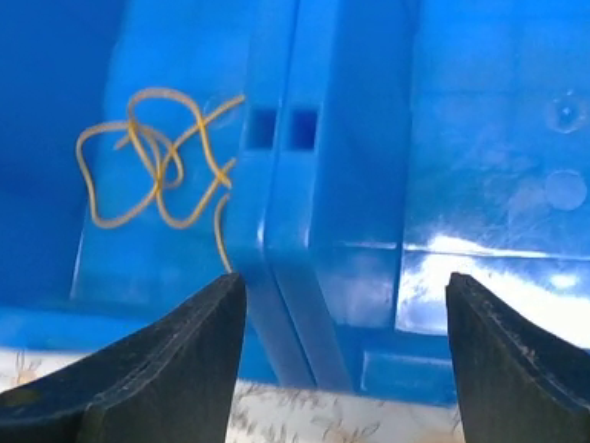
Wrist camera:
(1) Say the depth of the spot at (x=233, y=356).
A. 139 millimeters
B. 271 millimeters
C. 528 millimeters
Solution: A.
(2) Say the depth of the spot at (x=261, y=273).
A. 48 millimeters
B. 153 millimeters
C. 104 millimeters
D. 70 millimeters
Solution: B.
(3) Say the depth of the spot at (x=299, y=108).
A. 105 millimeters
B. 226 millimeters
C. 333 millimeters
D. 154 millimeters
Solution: D.
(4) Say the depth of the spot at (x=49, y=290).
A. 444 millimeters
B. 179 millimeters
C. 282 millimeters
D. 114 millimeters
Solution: C.
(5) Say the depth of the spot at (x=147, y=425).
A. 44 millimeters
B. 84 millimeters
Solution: B.
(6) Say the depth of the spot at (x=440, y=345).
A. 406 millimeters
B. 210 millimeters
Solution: B.
